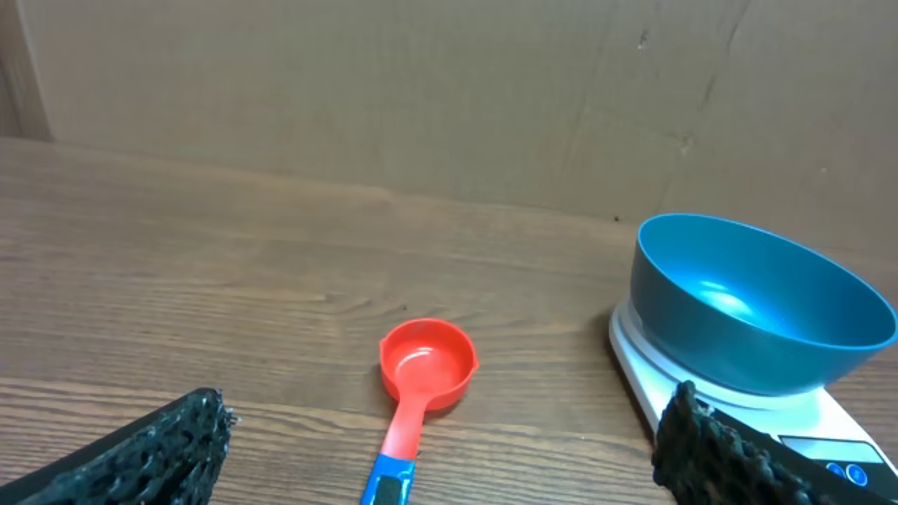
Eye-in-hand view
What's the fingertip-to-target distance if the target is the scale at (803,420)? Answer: 34.0 centimetres
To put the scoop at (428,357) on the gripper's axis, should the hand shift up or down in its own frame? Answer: down
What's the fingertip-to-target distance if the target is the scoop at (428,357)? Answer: 23.8 centimetres
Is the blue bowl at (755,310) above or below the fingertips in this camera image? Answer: above
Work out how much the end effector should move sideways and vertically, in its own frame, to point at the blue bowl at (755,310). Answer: right 26.0 centimetres, down 14.1 centimetres
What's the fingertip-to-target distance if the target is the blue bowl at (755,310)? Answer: 39.1 centimetres
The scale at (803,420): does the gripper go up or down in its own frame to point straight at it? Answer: down
